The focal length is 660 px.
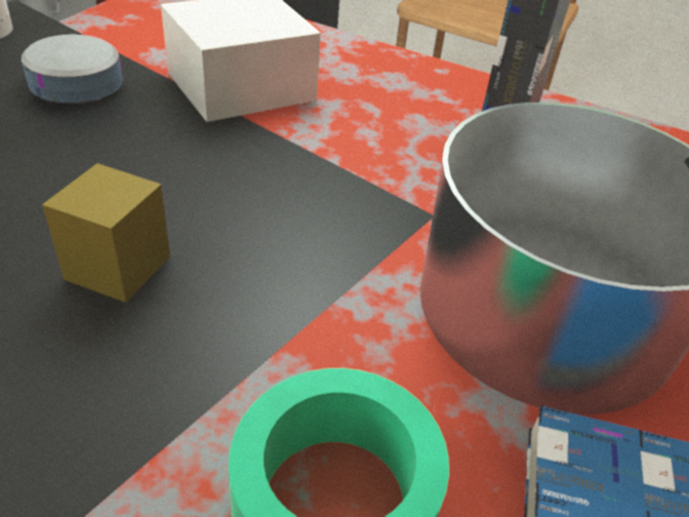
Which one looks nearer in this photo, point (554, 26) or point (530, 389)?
point (530, 389)

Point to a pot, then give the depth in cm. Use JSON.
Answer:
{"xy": [595, 226], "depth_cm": 53.4}

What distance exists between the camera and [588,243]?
1.771ft

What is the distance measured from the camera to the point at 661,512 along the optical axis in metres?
0.340

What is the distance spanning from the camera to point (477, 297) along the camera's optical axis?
1.294 feet

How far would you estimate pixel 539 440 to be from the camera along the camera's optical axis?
369mm

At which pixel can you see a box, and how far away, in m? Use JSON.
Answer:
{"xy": [241, 55], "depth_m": 0.612}

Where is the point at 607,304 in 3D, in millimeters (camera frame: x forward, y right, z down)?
(346, 142, 25)

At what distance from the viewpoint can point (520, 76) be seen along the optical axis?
54.0 cm

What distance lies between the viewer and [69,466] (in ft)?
1.202

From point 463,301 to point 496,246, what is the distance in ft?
0.184

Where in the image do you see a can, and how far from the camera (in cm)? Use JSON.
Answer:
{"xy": [72, 69], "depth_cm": 62.1}

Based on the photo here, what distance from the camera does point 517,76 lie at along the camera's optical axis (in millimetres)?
541

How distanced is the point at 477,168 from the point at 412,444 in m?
0.238

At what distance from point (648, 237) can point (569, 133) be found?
0.103m

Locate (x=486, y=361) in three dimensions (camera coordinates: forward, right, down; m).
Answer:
(0.415, 0.091, 0.066)

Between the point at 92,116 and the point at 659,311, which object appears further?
the point at 92,116

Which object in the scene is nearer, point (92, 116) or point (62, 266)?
point (62, 266)

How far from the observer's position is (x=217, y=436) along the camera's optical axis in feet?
1.266

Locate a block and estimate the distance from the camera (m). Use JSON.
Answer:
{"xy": [109, 231], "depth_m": 0.417}

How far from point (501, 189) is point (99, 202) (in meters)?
0.299
